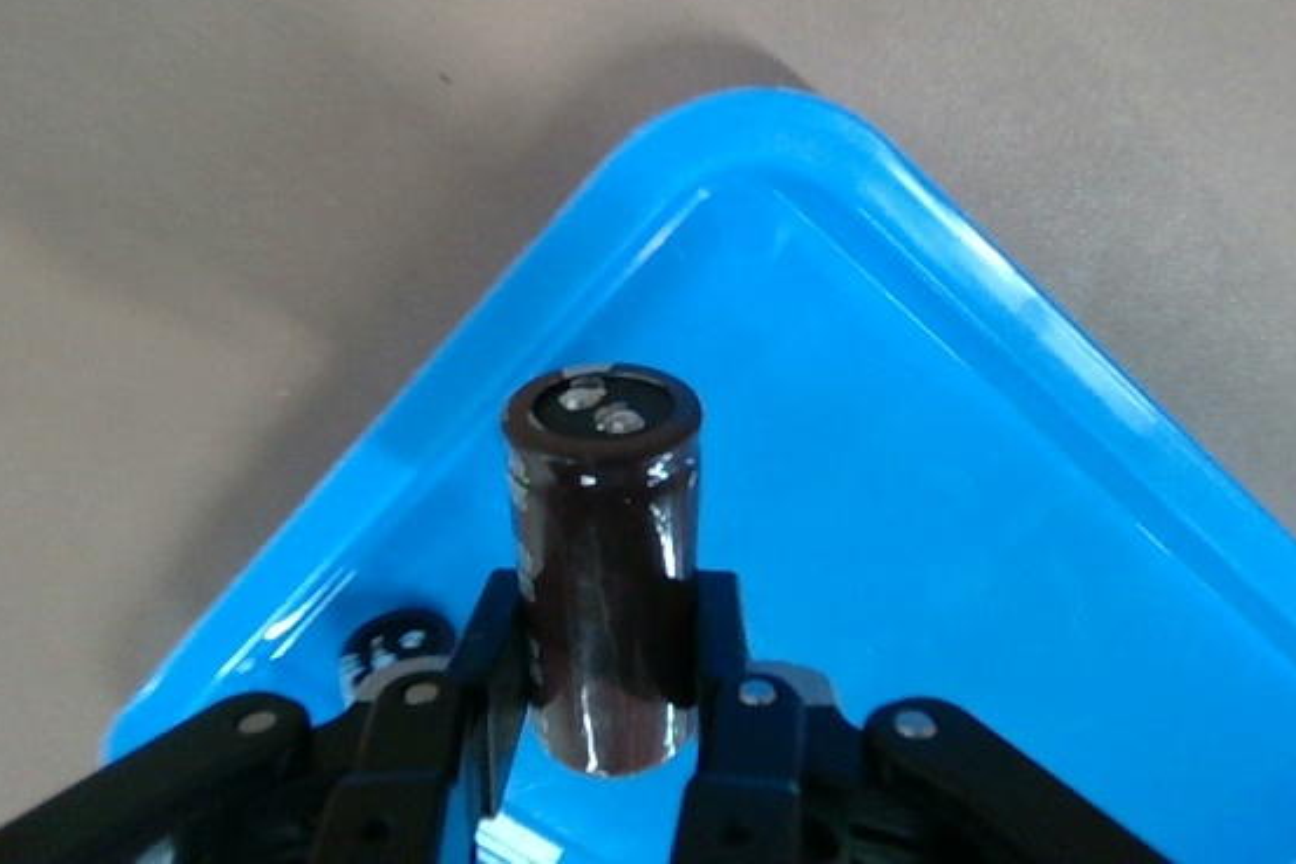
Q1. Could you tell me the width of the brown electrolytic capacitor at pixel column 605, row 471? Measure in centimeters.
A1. 2.6

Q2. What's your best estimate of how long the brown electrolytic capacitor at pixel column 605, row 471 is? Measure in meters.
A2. 0.064

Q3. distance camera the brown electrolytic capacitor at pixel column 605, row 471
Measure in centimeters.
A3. 12.5

